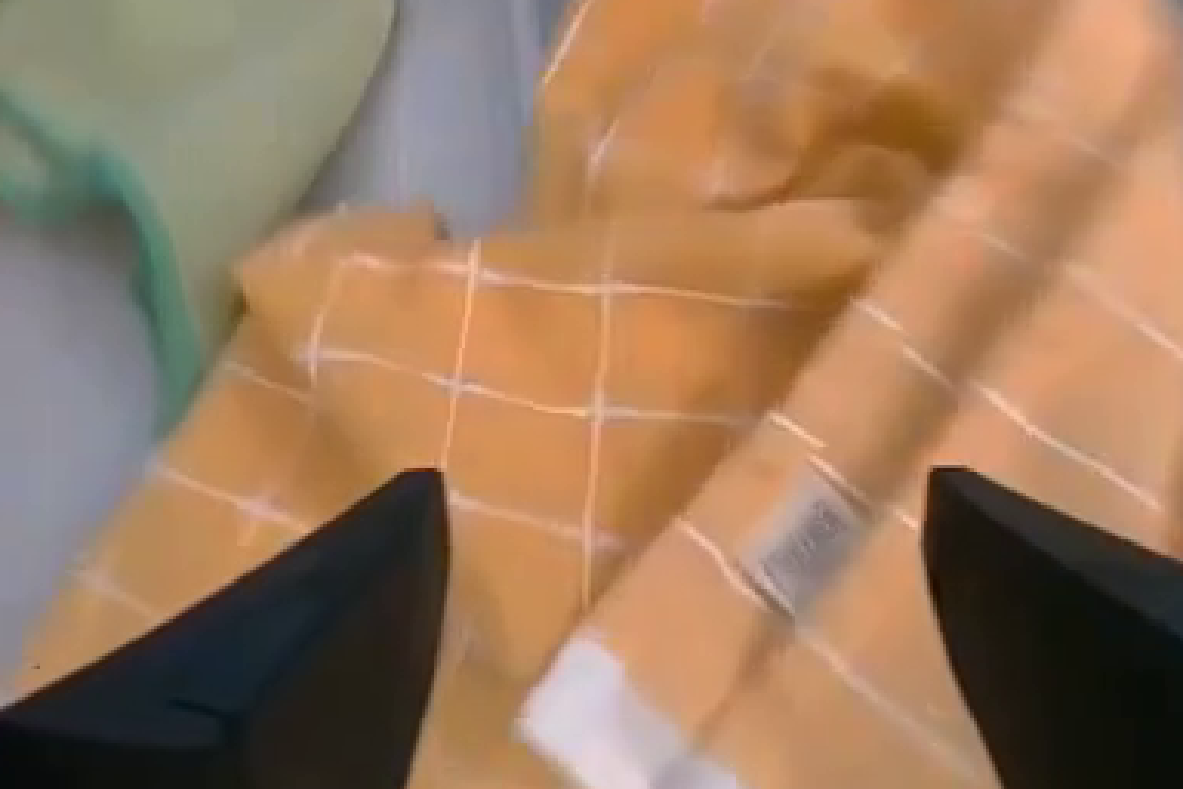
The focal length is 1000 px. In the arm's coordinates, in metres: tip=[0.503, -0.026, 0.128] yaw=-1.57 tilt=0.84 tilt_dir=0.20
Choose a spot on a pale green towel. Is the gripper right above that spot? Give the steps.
Pale green towel: pixel (183, 7)
Going straight down, the gripper lands at: (761, 662)
Gap right in the picture ≈ -0.166 m
Gap up in the picture ≈ 0.203 m
Picture right, in the arm's axes = (cos(yaw), sin(yaw)) = (cos(-1.57), sin(-1.57)) = (0.001, -1.000)
Picture up, in the arm's axes = (-sin(yaw), cos(yaw)) = (1.000, 0.001)
Move = gap right * picture right + gap up * picture up = -0.166 * (0.001, -1.000) + 0.203 * (1.000, 0.001) = (0.203, 0.166) m
Target = tip + move = (0.503, -0.026) + (0.203, 0.166) = (0.706, 0.140) m
Length of the move = sqrt(0.203^2 + 0.166^2) = 0.262 m
Lined up (within 0.02 m)? 0.262 >= 0.02, so no
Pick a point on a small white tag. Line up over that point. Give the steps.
Small white tag: pixel (811, 537)
Going straight down, the gripper lands at: (761, 662)
Gap right in the picture ≈ 0.013 m
Gap up in the picture ≈ 0.025 m
Picture right, in the arm's axes = (cos(yaw), sin(yaw)) = (cos(-1.57), sin(-1.57)) = (0.001, -1.000)
Picture up, in the arm's axes = (-sin(yaw), cos(yaw)) = (1.000, 0.001)
Move = gap right * picture right + gap up * picture up = 0.013 * (0.001, -1.000) + 0.025 * (1.000, 0.001) = (0.025, -0.013) m
Target = tip + move = (0.503, -0.026) + (0.025, -0.013) = (0.528, -0.039) m
Length of the move = sqrt(0.025^2 + (-0.013)^2) = 0.028 m
Lined up already (within 0.02 m)? 0.028 >= 0.02, so no
